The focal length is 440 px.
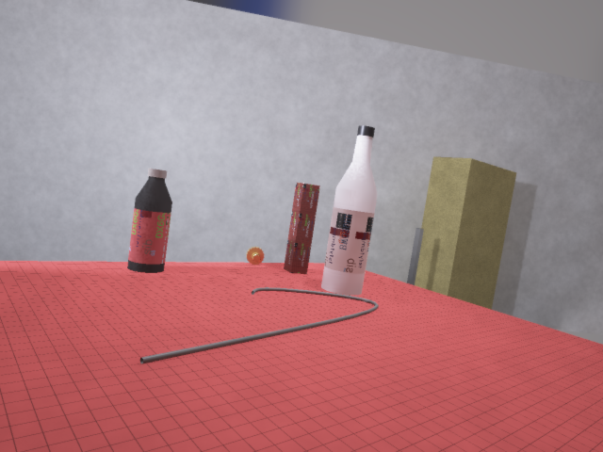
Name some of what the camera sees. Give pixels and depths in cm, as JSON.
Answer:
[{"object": "bolt", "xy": [254, 255], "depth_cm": 90.7}, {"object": "bottle", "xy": [151, 225], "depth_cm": 72.3}]

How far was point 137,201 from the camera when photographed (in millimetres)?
726

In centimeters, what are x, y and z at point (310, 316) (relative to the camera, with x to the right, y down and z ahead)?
(1.3, 12.6, 61.1)

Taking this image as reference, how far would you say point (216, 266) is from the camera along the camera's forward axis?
86.0 cm

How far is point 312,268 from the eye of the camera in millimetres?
995

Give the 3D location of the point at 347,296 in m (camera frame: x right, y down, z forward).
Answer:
(0.078, 0.120, 0.750)

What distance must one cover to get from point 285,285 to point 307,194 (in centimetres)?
20.9

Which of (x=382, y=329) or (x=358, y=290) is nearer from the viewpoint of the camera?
(x=382, y=329)

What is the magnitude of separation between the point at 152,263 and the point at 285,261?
29.4 cm

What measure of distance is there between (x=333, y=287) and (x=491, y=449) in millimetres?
467

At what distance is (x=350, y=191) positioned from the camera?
0.77 meters

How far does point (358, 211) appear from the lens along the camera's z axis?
0.77 meters

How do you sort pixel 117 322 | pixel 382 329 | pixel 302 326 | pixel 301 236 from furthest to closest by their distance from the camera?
pixel 301 236
pixel 382 329
pixel 302 326
pixel 117 322

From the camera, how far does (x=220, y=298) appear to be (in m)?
0.64

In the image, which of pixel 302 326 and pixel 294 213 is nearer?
pixel 302 326

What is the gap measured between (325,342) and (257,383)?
147 mm

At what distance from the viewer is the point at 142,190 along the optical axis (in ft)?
2.39

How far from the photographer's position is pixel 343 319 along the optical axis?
0.61 m
